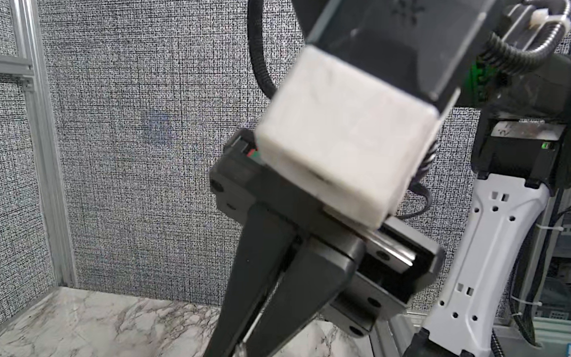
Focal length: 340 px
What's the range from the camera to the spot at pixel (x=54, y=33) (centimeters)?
67
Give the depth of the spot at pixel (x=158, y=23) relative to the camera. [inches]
26
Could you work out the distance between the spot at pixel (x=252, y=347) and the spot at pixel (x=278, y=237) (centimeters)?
4
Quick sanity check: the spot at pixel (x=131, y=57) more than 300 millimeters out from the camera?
yes
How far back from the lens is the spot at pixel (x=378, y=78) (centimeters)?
7
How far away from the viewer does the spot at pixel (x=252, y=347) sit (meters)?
0.12
